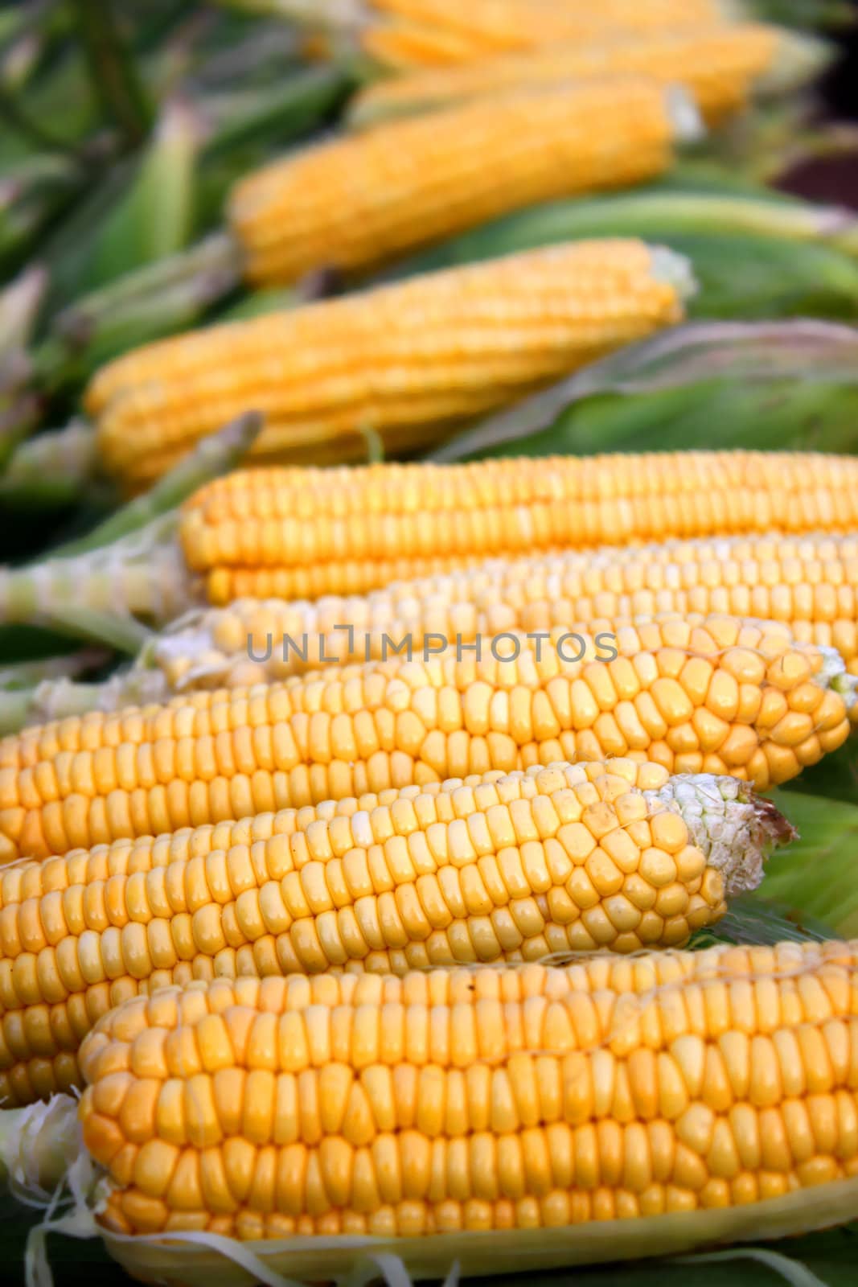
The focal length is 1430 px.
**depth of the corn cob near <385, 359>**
~0.431 meters

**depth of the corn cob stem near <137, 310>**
~0.501 meters

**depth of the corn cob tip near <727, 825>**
~0.299 meters

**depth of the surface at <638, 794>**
~0.302 meters

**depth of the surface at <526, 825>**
~0.301 meters

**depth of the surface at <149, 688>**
~0.364 meters

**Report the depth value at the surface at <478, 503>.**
~0.380 meters

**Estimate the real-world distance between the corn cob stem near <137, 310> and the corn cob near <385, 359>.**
~0.117 meters

